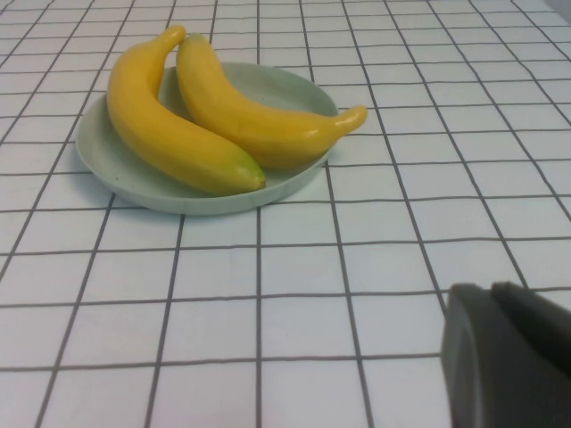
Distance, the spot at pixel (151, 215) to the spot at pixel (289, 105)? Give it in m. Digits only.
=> 0.153
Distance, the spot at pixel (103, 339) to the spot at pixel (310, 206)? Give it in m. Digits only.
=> 0.147
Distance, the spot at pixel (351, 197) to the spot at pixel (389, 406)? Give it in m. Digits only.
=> 0.147
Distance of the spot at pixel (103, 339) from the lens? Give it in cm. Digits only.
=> 27.7
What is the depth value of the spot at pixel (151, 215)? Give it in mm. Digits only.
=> 345
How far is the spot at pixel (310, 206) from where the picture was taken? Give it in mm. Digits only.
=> 347
